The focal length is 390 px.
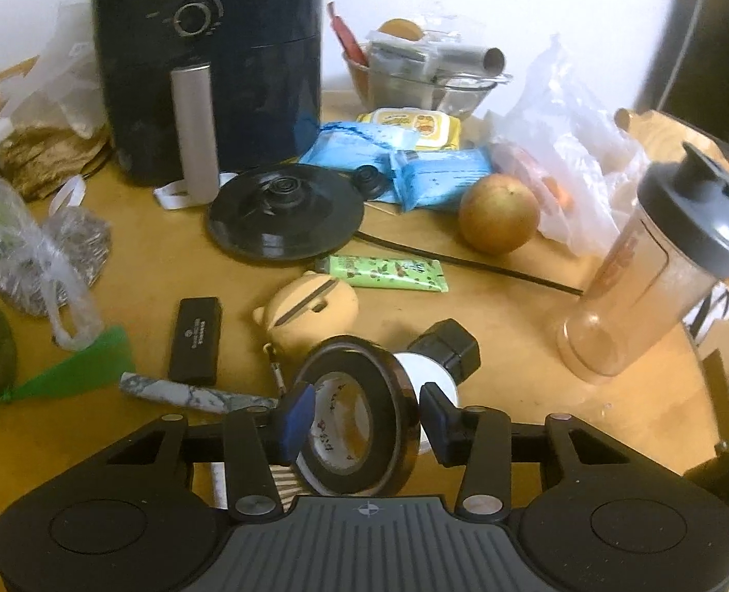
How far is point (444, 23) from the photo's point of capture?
1.685 feet

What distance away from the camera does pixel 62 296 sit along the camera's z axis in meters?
0.256

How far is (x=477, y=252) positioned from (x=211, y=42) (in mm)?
321

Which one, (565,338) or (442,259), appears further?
(442,259)

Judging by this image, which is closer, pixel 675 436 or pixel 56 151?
pixel 675 436

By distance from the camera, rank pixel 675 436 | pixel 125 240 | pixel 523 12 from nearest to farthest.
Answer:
pixel 675 436
pixel 125 240
pixel 523 12

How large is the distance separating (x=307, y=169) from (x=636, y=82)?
1.021 m

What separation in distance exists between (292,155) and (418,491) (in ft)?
1.196

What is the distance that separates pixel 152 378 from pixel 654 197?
355mm

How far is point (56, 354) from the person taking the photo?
9.46 inches

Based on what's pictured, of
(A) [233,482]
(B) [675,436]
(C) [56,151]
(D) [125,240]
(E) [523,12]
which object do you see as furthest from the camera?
(E) [523,12]

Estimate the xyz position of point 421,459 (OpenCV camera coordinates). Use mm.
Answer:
(37, 106, 232)

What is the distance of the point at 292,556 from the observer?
4.7 cm

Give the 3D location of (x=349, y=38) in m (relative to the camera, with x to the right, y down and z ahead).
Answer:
(-0.021, -0.347, 0.435)

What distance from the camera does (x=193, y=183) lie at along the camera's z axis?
0.313 meters

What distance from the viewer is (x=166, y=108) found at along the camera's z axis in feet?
1.005

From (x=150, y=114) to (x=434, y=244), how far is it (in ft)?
1.029

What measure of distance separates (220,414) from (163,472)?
0.185 meters

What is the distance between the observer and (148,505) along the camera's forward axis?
54 mm

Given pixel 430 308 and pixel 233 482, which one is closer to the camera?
pixel 233 482

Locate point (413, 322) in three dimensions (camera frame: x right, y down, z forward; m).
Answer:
(0.039, 0.021, 0.302)

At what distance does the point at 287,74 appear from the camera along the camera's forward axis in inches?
13.26

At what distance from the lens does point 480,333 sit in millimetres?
301
